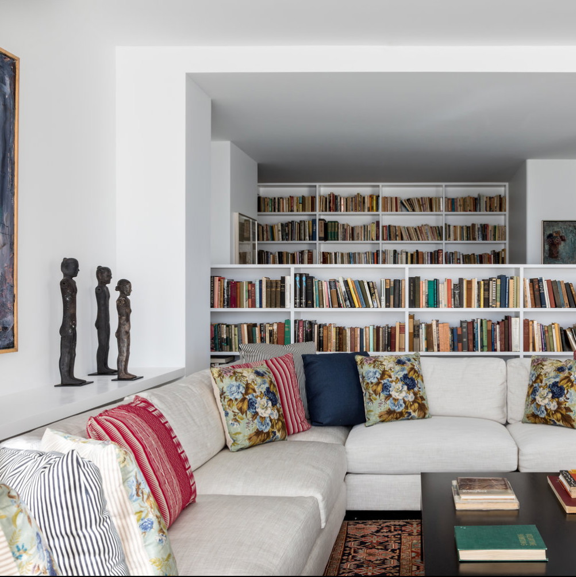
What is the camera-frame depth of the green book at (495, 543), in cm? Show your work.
Opposite edges: (455, 543), (544, 543)
Physical size parallel to the image plane ≈ 26.2 cm
Size in pixels = 544 - 455 = 89 px
Focal length ≈ 630 px
Depth = focal length × physical size / size in pixels = 630 × 26.2 / 89 = 185.5 cm
